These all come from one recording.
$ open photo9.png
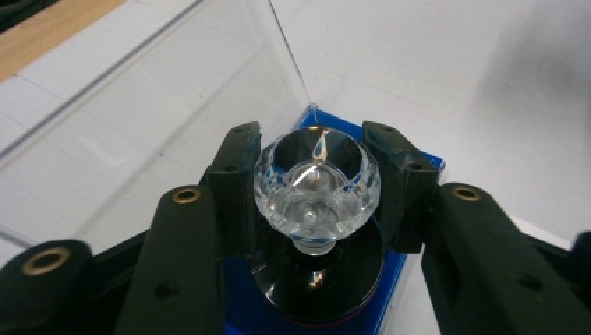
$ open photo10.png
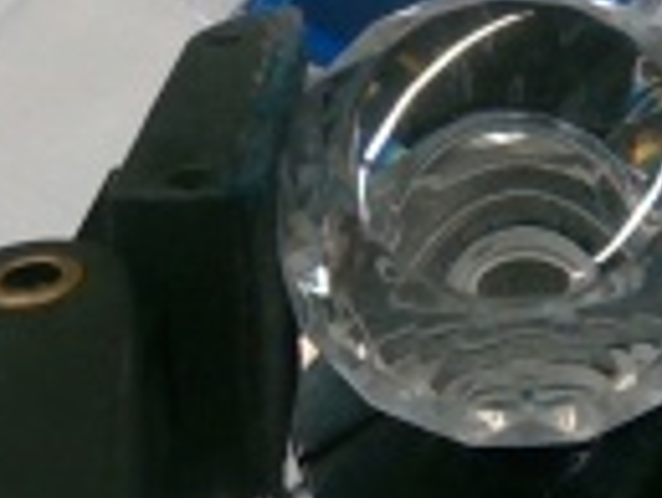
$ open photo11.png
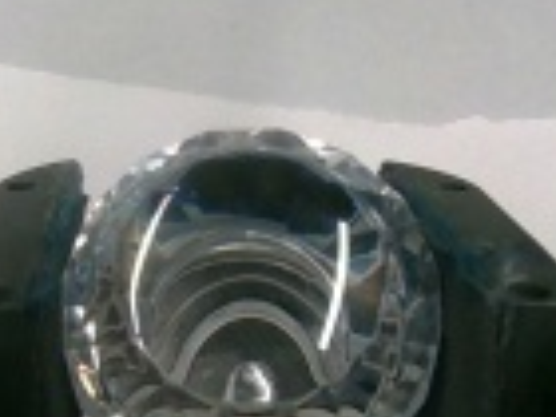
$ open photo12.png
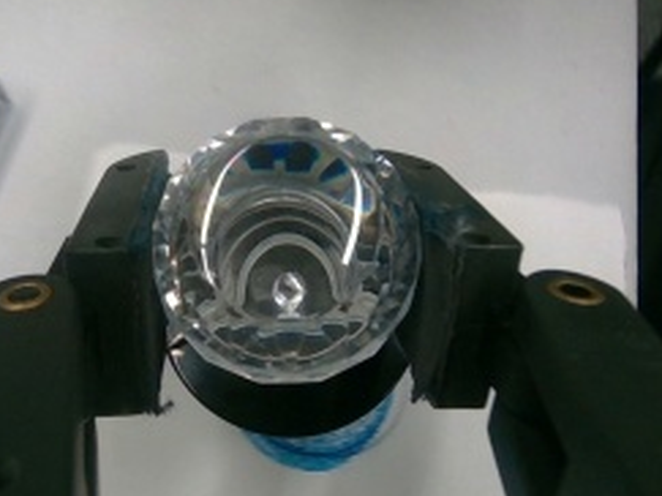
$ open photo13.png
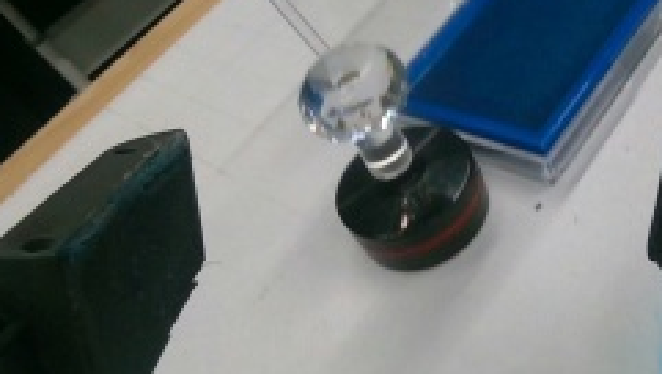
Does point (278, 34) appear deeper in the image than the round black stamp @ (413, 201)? yep
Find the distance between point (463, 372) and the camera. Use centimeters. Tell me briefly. 17.9 centimetres from the camera.
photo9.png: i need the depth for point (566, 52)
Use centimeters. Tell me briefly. 23.5 centimetres, roughly.
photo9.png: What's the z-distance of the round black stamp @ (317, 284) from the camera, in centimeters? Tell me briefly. The depth is 11.2 centimetres.
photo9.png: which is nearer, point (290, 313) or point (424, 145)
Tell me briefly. Point (290, 313) is in front.
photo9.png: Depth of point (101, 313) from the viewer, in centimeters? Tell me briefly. The depth is 6.3 centimetres.
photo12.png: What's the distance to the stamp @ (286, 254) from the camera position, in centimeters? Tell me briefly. The camera is 10.1 centimetres from the stamp @ (286, 254).
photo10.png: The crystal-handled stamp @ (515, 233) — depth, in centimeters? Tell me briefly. It's 9.8 centimetres away.
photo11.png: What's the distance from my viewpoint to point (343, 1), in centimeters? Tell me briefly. Depth: 16.4 centimetres.
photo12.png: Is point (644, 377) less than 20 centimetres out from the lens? yep
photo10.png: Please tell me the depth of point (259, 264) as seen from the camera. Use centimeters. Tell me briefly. The camera is 8.6 centimetres from point (259, 264).
